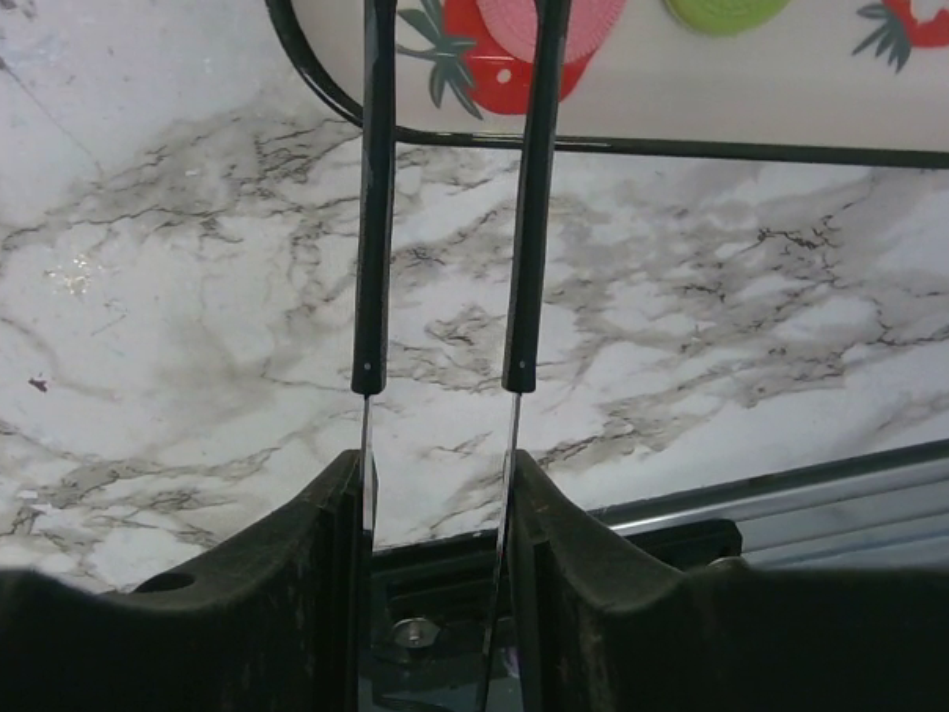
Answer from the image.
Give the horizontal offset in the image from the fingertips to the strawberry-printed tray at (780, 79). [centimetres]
11.0 centimetres right
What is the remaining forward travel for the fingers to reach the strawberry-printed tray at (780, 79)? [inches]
approx. 4.8 inches
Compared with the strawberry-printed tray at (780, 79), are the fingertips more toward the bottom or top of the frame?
bottom
